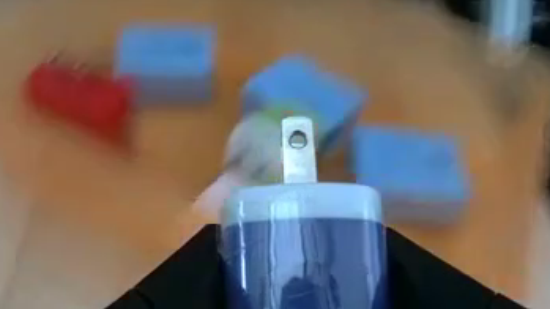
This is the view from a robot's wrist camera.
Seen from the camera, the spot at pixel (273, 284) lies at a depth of 0.08 metres.
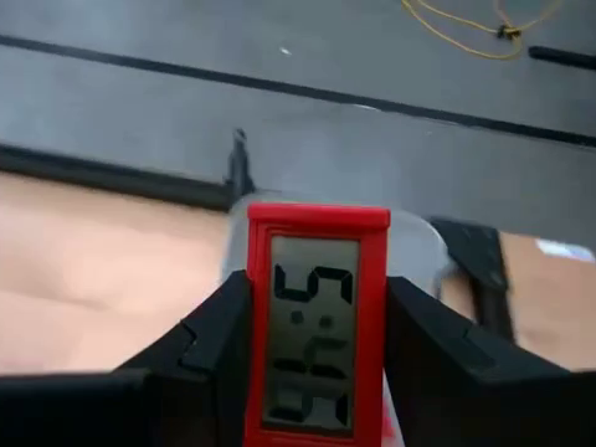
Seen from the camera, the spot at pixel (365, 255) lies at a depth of 0.09 metres.
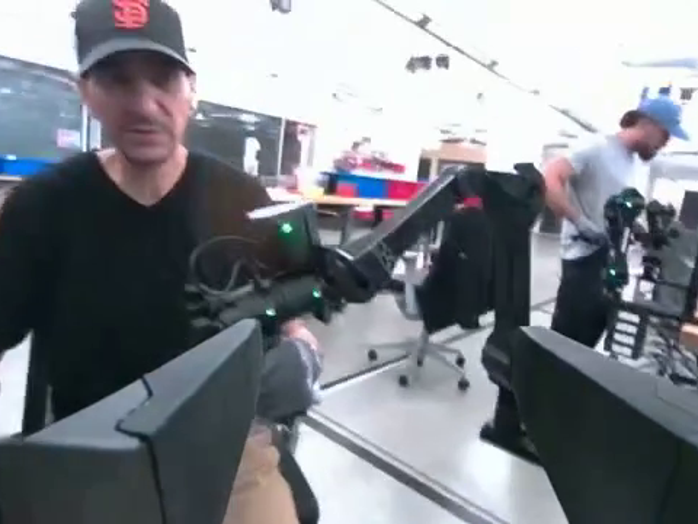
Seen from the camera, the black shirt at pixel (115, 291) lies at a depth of 0.67 metres.
